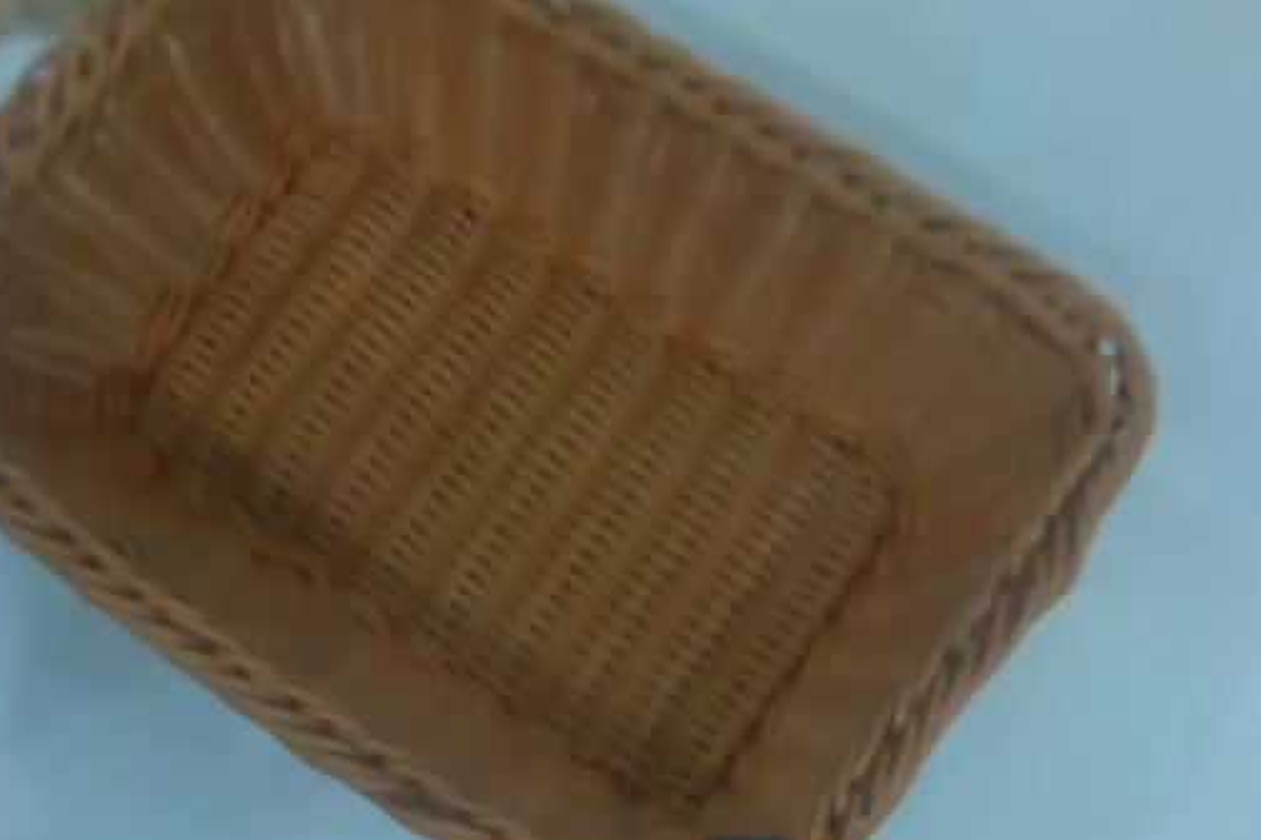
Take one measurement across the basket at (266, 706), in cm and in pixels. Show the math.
Real span ≈ 29.1 cm
Opposite edges: (0, 108), (972, 691)
Span in the image = √((972 - 0)² + (691 - 108)²) = 1133 px
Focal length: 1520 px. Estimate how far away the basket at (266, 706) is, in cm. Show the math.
Distance from the camera = focal length × real span / span in the image = 1520 × 29.1 / 1133 = 39.0 cm
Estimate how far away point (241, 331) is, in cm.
47.9
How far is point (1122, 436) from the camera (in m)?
0.366
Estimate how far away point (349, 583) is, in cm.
45.8
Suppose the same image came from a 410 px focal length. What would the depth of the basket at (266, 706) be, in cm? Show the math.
Distance from the camera = focal length × real span / span in the image = 410 × 29.1 / 1133 = 10.5 cm
